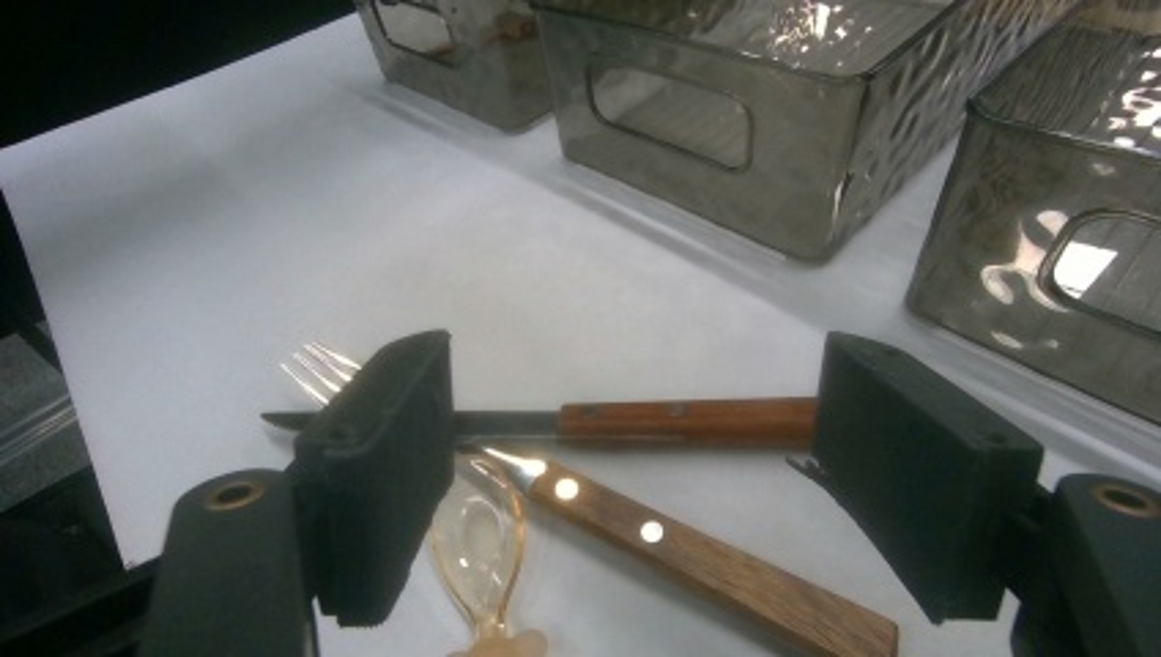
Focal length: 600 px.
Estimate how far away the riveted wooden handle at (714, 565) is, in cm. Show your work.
Physical span ≈ 1.3 cm
Opposite edges: (703, 591), (725, 544)
Span in pixels = √((725 − 703)² + (591 − 544)²) = 52 px
Depth = focal length × physical span / span in pixels = 600 × 1.3 / 52 = 15.0 cm
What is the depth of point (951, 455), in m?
0.07
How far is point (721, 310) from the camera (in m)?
0.22
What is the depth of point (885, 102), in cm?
19.4
